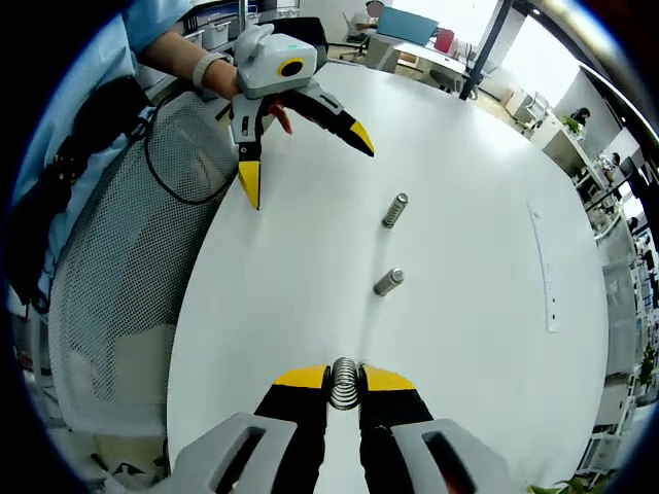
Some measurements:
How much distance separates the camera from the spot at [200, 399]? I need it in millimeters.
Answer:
175 mm
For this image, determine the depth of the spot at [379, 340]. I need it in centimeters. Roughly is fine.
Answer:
23 cm
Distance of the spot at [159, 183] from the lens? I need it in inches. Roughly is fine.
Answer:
8 in
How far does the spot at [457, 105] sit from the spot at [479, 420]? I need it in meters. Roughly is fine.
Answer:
0.80 m
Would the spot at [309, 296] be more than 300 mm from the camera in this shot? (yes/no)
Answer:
no
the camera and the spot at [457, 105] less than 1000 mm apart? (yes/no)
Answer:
yes
